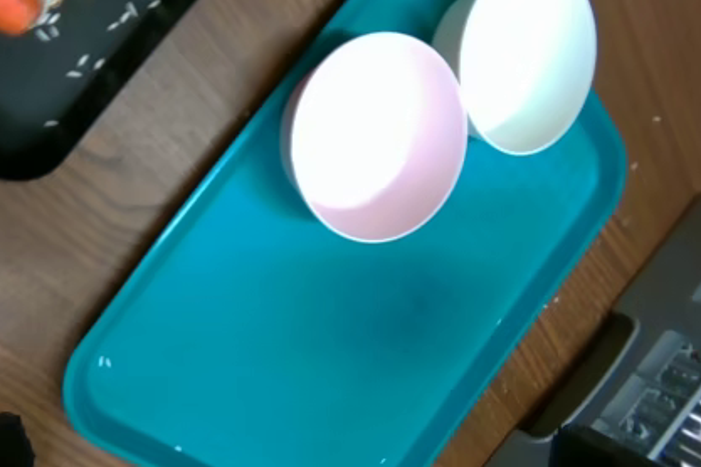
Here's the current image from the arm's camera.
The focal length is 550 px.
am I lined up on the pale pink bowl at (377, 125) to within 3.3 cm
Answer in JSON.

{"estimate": false}

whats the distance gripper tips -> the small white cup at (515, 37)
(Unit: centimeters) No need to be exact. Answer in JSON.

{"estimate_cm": 37}

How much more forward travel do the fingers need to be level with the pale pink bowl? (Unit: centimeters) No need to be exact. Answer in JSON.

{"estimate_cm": 28}

